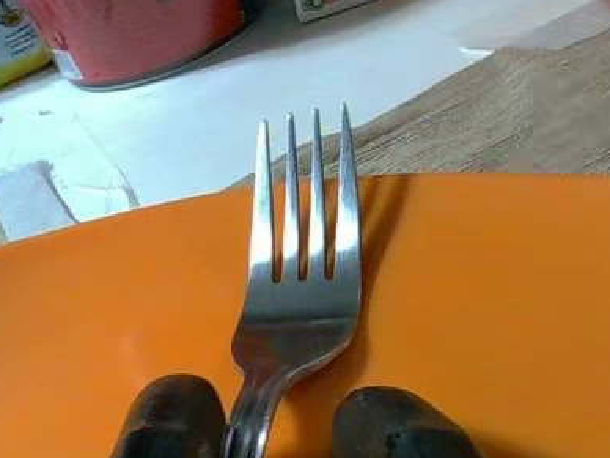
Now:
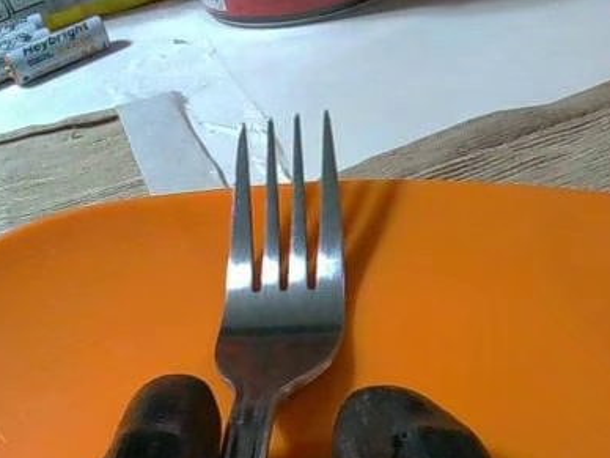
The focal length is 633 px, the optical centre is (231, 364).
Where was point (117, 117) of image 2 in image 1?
out of view
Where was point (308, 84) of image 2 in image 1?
[160, 136]
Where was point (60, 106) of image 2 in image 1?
out of view
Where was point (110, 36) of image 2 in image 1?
out of view
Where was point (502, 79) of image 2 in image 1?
[326, 109]
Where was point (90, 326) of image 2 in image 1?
out of view
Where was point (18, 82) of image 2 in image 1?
out of view
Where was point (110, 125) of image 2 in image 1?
out of view
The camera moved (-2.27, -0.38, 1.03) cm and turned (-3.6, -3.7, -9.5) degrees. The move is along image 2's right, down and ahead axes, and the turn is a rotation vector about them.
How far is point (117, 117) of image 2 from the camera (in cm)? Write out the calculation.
Same point in image 1: out of view, so can't triangulate
Depth ≈ 22.9 cm
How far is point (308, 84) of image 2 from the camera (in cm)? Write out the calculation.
Same point in image 1: (160, 136)
Lens distortion: small
Corrected for the turn = (160, 136) rotated by (3.6, 3.7, 9.5) degrees = (242, 85)
Parallax in x = 242 - 308 = -66 px
Pixels from centre = 242 - 231 = 11 px
Depth = (focal length * move right - pixels from centre * move ahead) / parallax = (633 * (-2.27) - 11 * 1.03) / (-66) = (-1436.91 - 11.33) / (-66) = -1448.24 / (-66) = 21.9 cm
